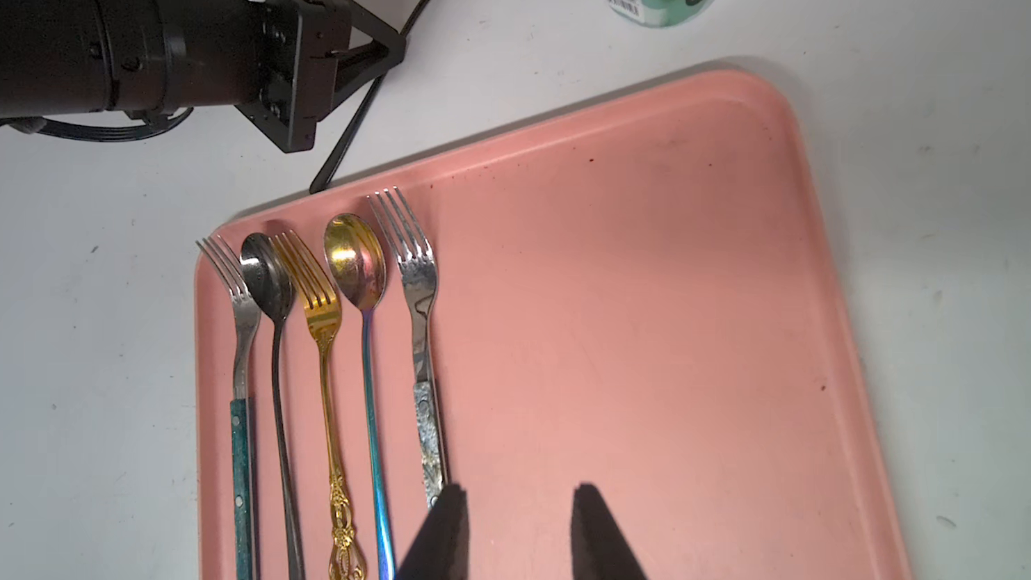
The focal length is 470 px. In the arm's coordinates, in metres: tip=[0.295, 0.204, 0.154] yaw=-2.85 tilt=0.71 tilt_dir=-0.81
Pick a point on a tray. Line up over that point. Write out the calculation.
Tray: pixel (646, 355)
Going straight down, the gripper lands at: (625, 402)
Gap right in the image ≈ 0.010 m
Gap up in the image ≈ 0.021 m
Image right, in the arm's axes = (cos(yaw), sin(yaw)) = (cos(-2.85), sin(-2.85)) = (-0.958, -0.287)
Image up, in the arm's axes = (-sin(yaw), cos(yaw)) = (0.287, -0.958)
Move = gap right × image right + gap up × image up = 0.010 × (-0.958, -0.287) + 0.021 × (0.287, -0.958) = (-0.004, -0.023) m
Goal = tip + move = (0.295, 0.204) + (-0.004, -0.023) = (0.291, 0.181) m
Length of the move = √((-0.004)² + (-0.023)²) = 0.023 m
Lined up before the move (within 0.02 m)? 0.023 ≥ 0.02, so no
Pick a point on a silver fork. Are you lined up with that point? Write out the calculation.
Silver fork: pixel (400, 227)
Going straight down, the gripper lands at: (625, 402)
Gap right in the image ≈ -0.132 m
Gap up in the image ≈ 0.087 m
Image right, in the arm's axes = (cos(yaw), sin(yaw)) = (cos(-2.85), sin(-2.85)) = (-0.958, -0.287)
Image up, in the arm's axes = (-sin(yaw), cos(yaw)) = (0.287, -0.958)
Move = gap right × image right + gap up × image up = -0.132 × (-0.958, -0.287) + 0.087 × (0.287, -0.958) = (0.151, -0.045) m
Goal = tip + move = (0.295, 0.204) + (0.151, -0.045) = (0.446, 0.159) m
Length of the move = √(0.151² + (-0.045)²) = 0.158 m
Lined up (within 0.02 m)? 0.158 ≥ 0.02, so no
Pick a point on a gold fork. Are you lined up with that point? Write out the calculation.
Gold fork: pixel (308, 274)
Going straight down, the gripper lands at: (625, 402)
Gap right in the image ≈ -0.197 m
Gap up in the image ≈ 0.061 m
Image right, in the arm's axes = (cos(yaw), sin(yaw)) = (cos(-2.85), sin(-2.85)) = (-0.958, -0.287)
Image up, in the arm's axes = (-sin(yaw), cos(yaw)) = (0.287, -0.958)
Move = gap right × image right + gap up × image up = -0.197 × (-0.958, -0.287) + 0.061 × (0.287, -0.958) = (0.206, -0.002) m
Goal = tip + move = (0.295, 0.204) + (0.206, -0.002) = (0.501, 0.202) m
Length of the move = √(0.206² + (-0.002)²) = 0.206 m
Lined up (within 0.02 m)? 0.206 ≥ 0.02, so no
